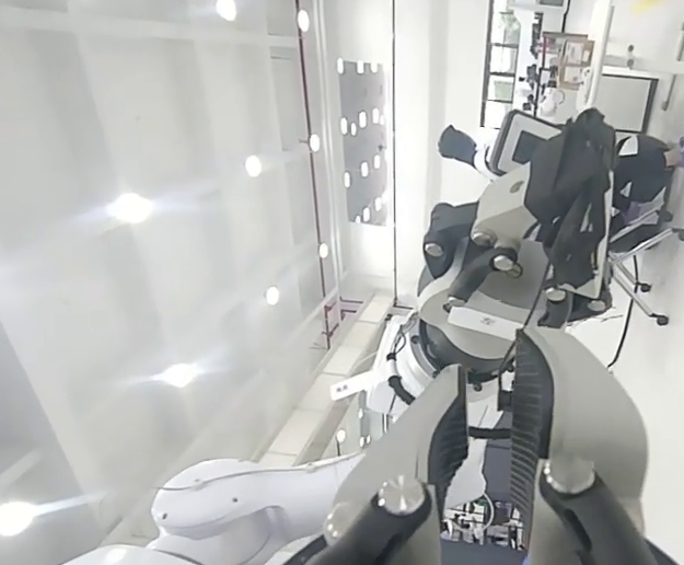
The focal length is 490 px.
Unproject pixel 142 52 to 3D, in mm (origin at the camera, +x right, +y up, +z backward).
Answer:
(-1583, 1938, -5353)

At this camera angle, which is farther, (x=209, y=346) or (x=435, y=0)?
(x=435, y=0)

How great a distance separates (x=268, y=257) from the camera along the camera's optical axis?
21.840 ft

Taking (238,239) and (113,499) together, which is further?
(238,239)

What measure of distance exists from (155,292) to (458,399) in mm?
5495

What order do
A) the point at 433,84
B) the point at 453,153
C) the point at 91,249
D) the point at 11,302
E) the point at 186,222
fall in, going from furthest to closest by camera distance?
1. the point at 433,84
2. the point at 186,222
3. the point at 91,249
4. the point at 11,302
5. the point at 453,153

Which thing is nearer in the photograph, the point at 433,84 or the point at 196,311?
the point at 196,311

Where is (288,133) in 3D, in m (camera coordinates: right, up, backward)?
(-0.551, 1.868, -7.174)

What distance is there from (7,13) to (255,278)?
9.622 ft

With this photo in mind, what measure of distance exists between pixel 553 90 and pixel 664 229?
1020 millimetres

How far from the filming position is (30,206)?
178.68 inches

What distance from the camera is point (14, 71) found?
4.506 m

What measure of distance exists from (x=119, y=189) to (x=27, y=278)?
1.079 metres

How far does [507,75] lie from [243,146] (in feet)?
11.045

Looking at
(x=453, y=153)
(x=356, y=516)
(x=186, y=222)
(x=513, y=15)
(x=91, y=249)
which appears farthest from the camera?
(x=513, y=15)

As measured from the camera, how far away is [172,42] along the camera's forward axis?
18.395ft

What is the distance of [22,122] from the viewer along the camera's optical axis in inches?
178.46

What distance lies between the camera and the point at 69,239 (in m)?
4.757

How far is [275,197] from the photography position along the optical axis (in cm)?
675.7

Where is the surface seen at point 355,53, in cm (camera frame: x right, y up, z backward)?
(32.5, 306.9, -746.3)

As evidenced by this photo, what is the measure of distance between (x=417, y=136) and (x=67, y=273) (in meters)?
4.600

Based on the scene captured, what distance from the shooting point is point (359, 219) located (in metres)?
7.920

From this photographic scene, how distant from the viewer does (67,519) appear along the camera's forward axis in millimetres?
4667
